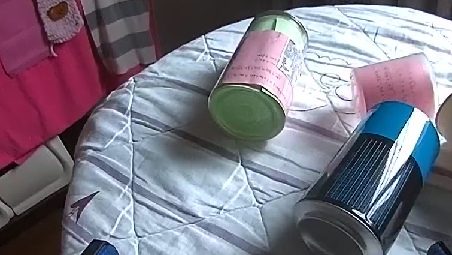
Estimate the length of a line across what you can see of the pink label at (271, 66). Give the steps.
Physical size ≈ 5.6 cm
Endpoints: (236, 51), (295, 77)
Apparent size = √((295 - 236)² + (77 - 51)²) = 64 px
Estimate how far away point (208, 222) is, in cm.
26.2
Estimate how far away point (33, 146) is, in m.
0.920
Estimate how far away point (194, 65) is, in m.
0.415
